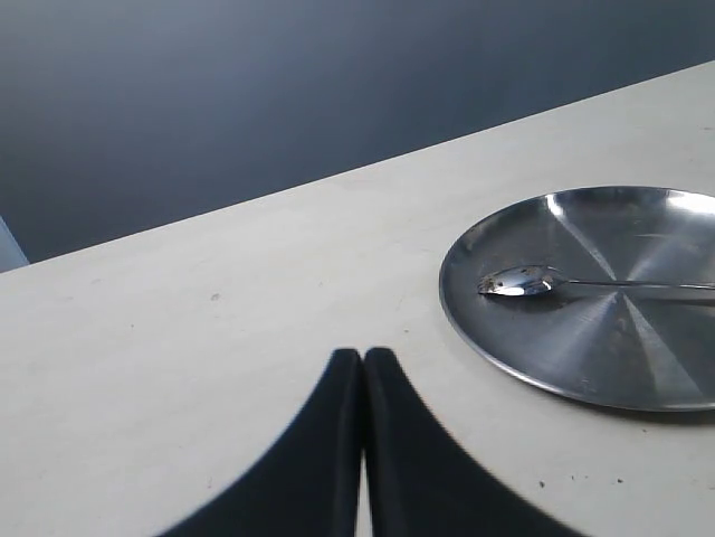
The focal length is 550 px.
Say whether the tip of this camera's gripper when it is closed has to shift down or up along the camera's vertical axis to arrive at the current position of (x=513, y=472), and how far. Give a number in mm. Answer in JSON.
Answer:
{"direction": "down", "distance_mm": 95}

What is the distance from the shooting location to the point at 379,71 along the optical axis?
3.402 ft

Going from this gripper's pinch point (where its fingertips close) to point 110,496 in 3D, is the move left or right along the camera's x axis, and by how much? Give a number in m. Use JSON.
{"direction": "left", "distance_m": 0.155}

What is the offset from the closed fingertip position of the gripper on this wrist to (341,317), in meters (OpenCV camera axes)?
(-0.013, 0.029, 0.337)

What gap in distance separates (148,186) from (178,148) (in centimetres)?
9.3

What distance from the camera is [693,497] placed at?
278mm

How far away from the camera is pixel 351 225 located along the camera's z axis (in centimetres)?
58.9

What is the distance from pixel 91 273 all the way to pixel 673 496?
56.6 centimetres

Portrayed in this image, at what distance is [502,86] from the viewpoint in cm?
111.4

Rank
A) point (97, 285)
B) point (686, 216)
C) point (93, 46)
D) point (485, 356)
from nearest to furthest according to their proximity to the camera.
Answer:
point (485, 356), point (686, 216), point (97, 285), point (93, 46)

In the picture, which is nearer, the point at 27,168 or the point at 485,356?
the point at 485,356

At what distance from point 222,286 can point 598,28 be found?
94.7cm

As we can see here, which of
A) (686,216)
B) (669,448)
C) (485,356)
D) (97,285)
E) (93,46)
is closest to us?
(669,448)

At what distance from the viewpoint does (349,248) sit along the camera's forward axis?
548 millimetres

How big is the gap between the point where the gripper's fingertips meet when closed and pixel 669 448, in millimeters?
261

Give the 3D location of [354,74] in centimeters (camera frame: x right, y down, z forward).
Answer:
(-0.1, -31.5, 102.7)

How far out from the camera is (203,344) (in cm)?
46.2

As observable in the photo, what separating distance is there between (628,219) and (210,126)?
0.75 m

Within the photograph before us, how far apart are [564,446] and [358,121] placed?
0.84 m

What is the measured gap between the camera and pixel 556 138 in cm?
69.1

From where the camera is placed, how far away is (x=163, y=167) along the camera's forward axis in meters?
1.01

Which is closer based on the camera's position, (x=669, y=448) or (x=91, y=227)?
(x=669, y=448)

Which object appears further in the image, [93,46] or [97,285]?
[93,46]

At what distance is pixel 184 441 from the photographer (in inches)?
14.71

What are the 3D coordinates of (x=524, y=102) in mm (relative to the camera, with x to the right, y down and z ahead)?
(349, -292, 1142)

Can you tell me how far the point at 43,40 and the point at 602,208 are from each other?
84.8 cm

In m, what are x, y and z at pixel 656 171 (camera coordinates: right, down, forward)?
(0.312, -0.075, 0.577)
